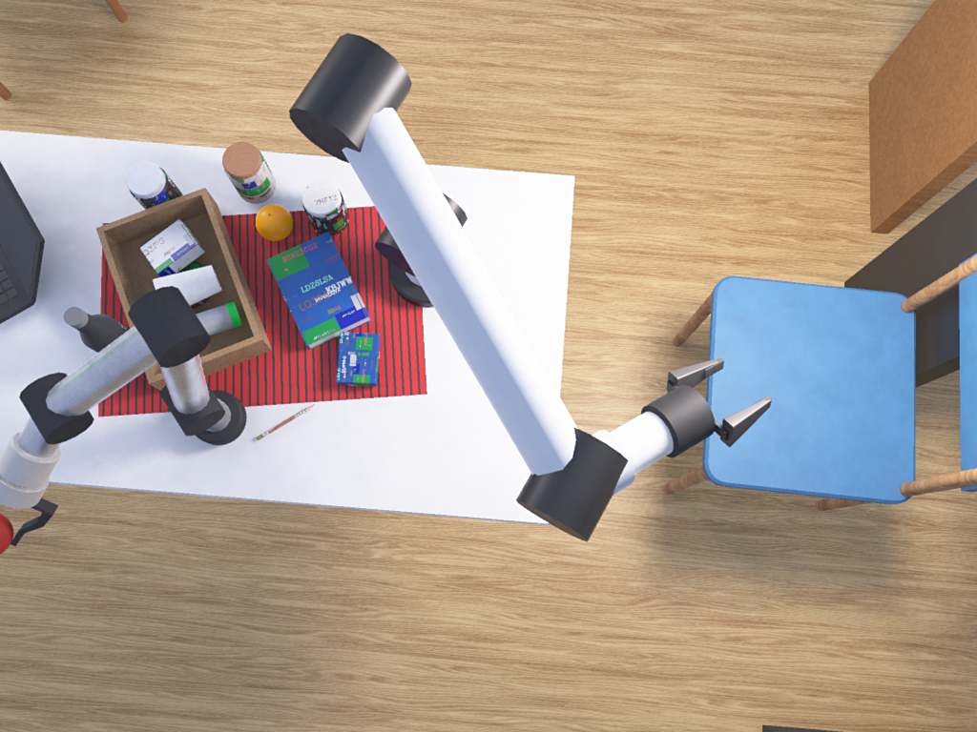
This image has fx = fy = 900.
The box at 358,359 appears at a camera distance of 1.57 m.
Of point 437,619 and the pencil at 284,422, the camera is closer to the pencil at 284,422.
As the crow flies, the box at 358,359 to the jar at 151,185 is 0.46 m.
From the viewpoint of this photo, the jar at 151,185 is 1.55 m away.
The estimated depth of point 105,330 from the camera is 1.44 m.
Point 204,355 has a depth from the camera of 1.59 m.
From the camera's viewpoint, the farther of point 779,151 and point 179,213 is point 779,151.
The vector from point 204,355 to the pencil at 284,422 has a length of 0.19 m.
